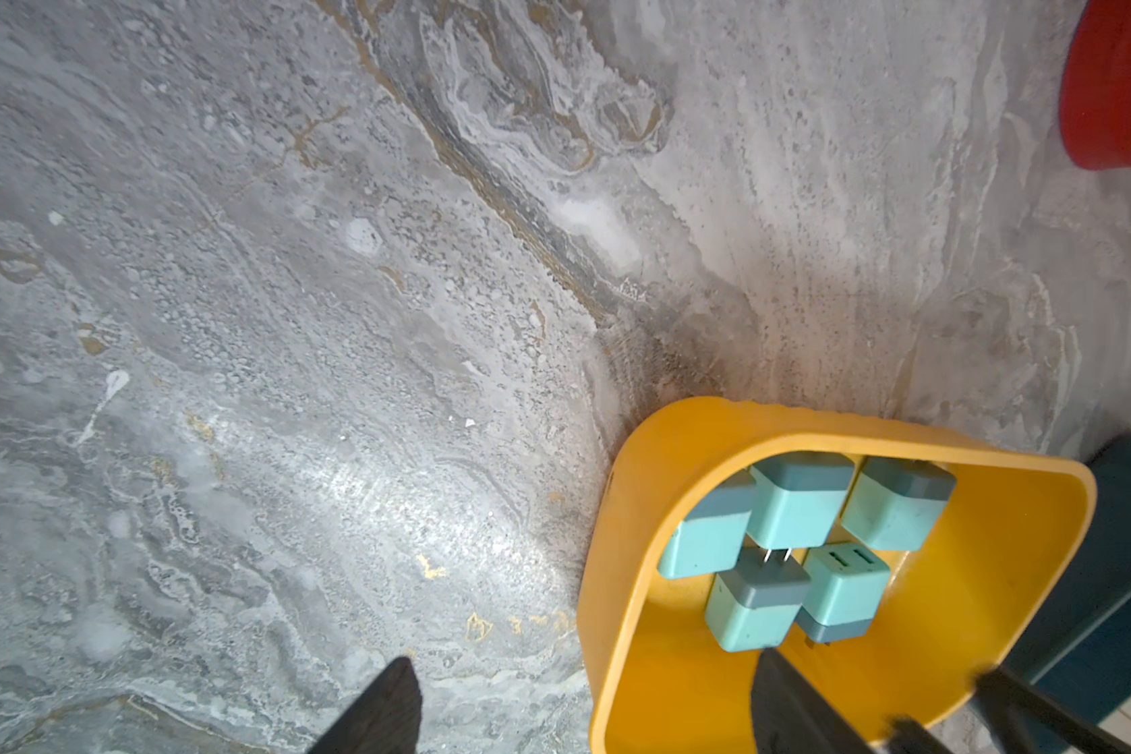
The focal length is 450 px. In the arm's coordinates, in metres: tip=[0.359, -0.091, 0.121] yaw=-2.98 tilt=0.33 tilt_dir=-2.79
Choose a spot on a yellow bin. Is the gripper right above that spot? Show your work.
Yellow bin: at (671, 737)
Where the gripper would land: (504, 442)
Offset right in the image ≈ 0.058 m
Offset up in the image ≈ -0.126 m
Image right, in the arm's axes = (cos(yaw), sin(yaw)) = (cos(-2.98), sin(-2.98)) = (-0.987, -0.161)
Image up, in the arm's axes = (-sin(yaw), cos(yaw)) = (0.161, -0.987)
Move = offset right × image right + offset up × image up = 0.058 × (-0.987, -0.161) + (-0.126) × (0.161, -0.987) = (-0.078, 0.115) m
Goal = tip + move = (0.359, -0.091) + (-0.078, 0.115) = (0.281, 0.024) m
Length of the move = √((-0.078)² + 0.115²) = 0.139 m
Lined up (within 0.02 m)? 0.139 ≥ 0.02, so no
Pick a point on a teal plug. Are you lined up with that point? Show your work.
Teal plug: at (900, 496)
Where the gripper would land: (504, 442)
Offset right in the image ≈ 0.190 m
Offset up in the image ≈ -0.043 m
Image right, in the arm's axes = (cos(yaw), sin(yaw)) = (cos(-2.98), sin(-2.98)) = (-0.987, -0.161)
Image up, in the arm's axes = (-sin(yaw), cos(yaw)) = (0.161, -0.987)
Move = offset right × image right + offset up × image up = 0.190 × (-0.987, -0.161) + (-0.043) × (0.161, -0.987) = (-0.194, 0.012) m
Goal = tip + move = (0.359, -0.091) + (-0.194, 0.012) = (0.165, -0.079) m
Length of the move = √((-0.194)² + 0.012²) = 0.194 m
Lined up (within 0.02 m)? 0.194 ≥ 0.02, so no
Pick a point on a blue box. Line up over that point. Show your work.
Blue box: at (761, 591)
Where the gripper would land: (504, 442)
Offset right in the image ≈ 0.116 m
Offset up in the image ≈ -0.083 m
Image right, in the arm's axes = (cos(yaw), sin(yaw)) = (cos(-2.98), sin(-2.98)) = (-0.987, -0.161)
Image up, in the arm's axes = (-sin(yaw), cos(yaw)) = (0.161, -0.987)
Move = offset right × image right + offset up × image up = 0.116 × (-0.987, -0.161) + (-0.083) × (0.161, -0.987) = (-0.128, 0.063) m
Goal = tip + move = (0.359, -0.091) + (-0.128, 0.063) = (0.231, -0.028) m
Length of the move = √((-0.128)² + 0.063²) = 0.143 m
Lined up already (within 0.02 m)? 0.143 ≥ 0.02, so no
